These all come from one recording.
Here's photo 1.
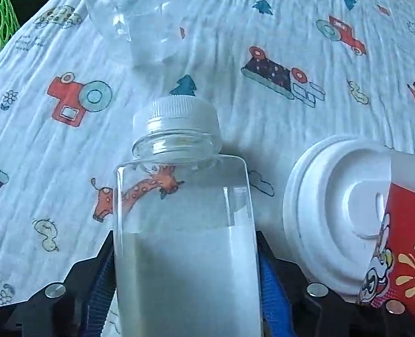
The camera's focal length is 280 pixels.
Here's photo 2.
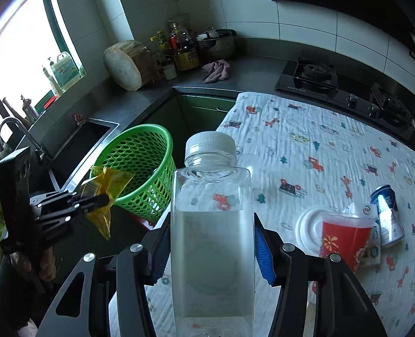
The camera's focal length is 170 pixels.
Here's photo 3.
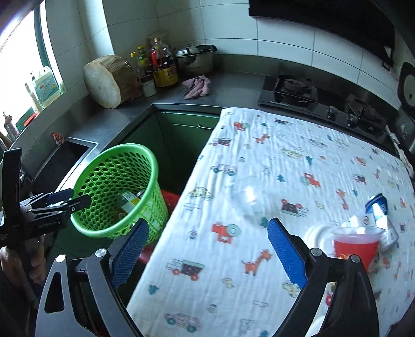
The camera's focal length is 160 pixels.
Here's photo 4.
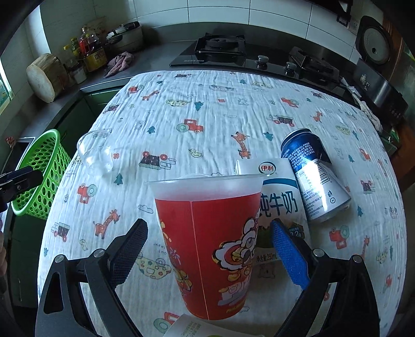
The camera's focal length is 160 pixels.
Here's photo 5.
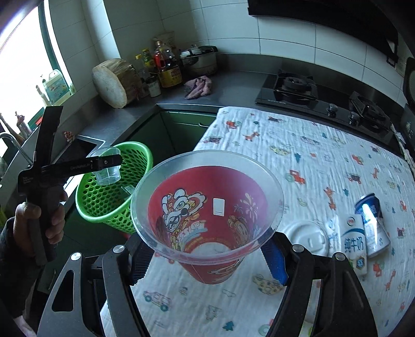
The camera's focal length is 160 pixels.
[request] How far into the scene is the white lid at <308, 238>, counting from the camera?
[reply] 19.8 cm.
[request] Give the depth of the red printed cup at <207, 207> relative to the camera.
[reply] 13.4 cm.
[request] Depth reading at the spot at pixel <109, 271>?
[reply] 5.5 cm.
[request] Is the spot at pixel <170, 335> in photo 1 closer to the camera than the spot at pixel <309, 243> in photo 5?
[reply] Yep.
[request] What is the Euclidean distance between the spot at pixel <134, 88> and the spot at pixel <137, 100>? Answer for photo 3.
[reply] 11.1 cm.
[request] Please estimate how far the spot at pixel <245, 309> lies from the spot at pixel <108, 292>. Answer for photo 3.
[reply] 20.5 cm.
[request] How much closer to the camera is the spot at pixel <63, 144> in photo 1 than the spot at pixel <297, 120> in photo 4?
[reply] 11.6 cm.
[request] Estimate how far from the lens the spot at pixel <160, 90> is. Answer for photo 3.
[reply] 71.6 cm.
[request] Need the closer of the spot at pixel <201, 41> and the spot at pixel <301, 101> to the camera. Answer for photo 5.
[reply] The spot at pixel <301, 101>.
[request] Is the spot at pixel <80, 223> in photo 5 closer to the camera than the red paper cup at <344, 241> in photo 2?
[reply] Nope.
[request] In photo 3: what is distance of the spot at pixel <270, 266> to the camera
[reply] 19.7 cm.
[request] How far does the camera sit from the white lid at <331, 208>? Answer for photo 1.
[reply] 12.8 cm.
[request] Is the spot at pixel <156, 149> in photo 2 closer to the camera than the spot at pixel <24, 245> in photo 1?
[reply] Nope.
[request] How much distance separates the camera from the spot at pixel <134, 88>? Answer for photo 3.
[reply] 57.1 cm.
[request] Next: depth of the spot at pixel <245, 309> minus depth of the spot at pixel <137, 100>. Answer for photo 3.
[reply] -51.7 cm.
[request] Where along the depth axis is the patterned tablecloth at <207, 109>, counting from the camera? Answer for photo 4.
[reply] 27.5 cm.
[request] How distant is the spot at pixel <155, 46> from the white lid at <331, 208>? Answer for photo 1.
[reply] 13.5 cm.
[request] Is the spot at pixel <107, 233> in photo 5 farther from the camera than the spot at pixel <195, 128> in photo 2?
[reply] Nope.
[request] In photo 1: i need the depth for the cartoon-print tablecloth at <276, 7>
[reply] 19.0 cm.
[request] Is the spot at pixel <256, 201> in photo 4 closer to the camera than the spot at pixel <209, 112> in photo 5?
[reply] Yep.
